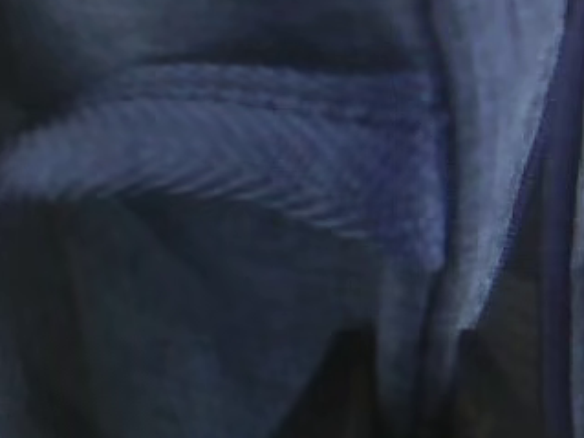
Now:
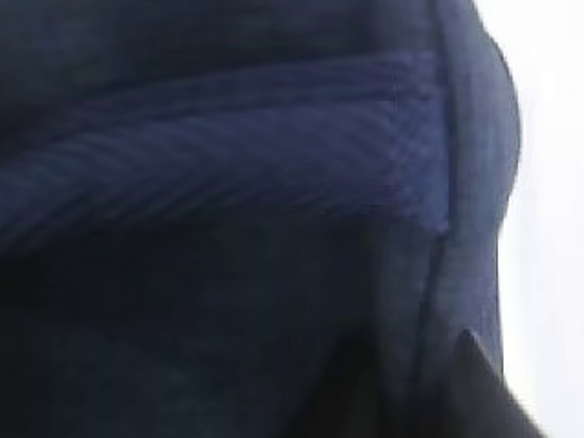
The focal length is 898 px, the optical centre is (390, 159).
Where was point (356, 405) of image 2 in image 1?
on the gripper
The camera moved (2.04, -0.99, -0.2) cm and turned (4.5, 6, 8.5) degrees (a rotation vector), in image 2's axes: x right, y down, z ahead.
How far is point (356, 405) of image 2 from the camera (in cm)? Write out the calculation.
Match in image 1: it moves with the camera, so can't triangulate
Estimated depth ≈ 9.5 cm
